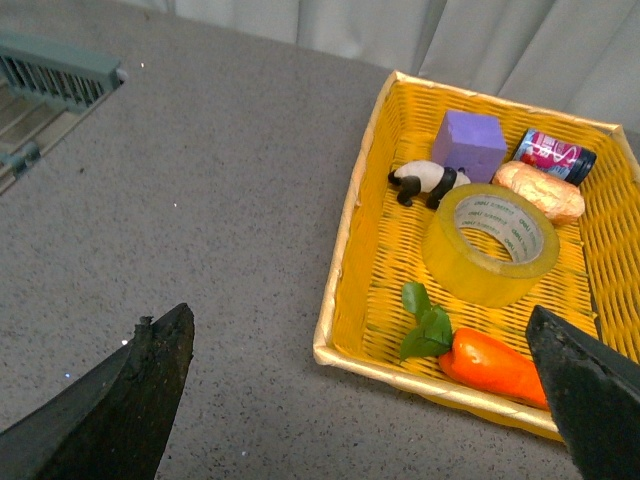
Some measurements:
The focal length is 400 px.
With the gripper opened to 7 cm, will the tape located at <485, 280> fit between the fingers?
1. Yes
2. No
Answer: 2
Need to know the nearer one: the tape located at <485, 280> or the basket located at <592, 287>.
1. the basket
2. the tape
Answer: 2
